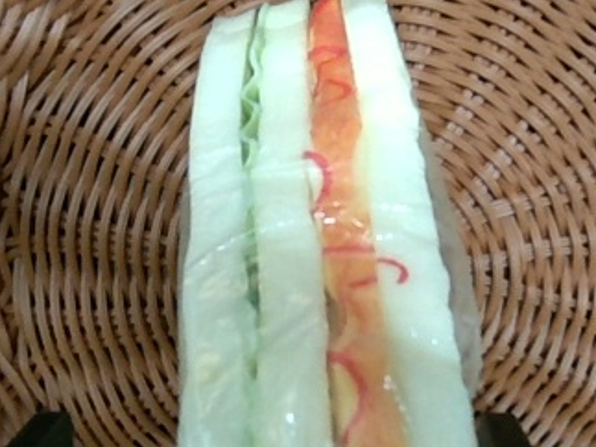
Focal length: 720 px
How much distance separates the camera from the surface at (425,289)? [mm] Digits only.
127

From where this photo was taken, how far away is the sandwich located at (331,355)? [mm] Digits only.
121

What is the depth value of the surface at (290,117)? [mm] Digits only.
152

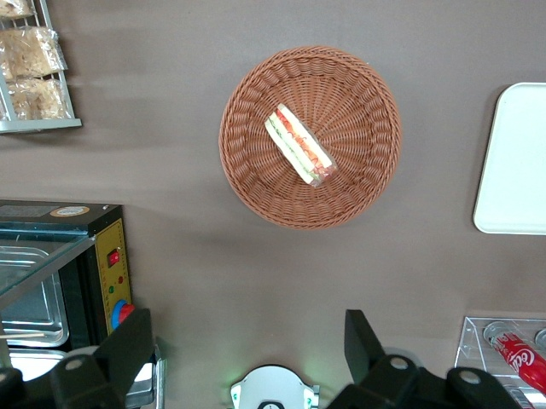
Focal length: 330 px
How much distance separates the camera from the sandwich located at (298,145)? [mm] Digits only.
498

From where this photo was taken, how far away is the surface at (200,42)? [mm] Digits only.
547

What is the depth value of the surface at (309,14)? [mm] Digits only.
530

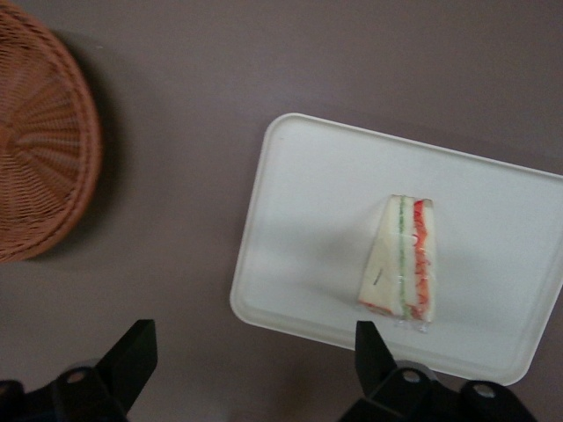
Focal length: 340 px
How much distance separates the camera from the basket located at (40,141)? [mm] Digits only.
411

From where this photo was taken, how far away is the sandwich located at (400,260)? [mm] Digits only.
367

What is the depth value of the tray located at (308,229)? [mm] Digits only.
416

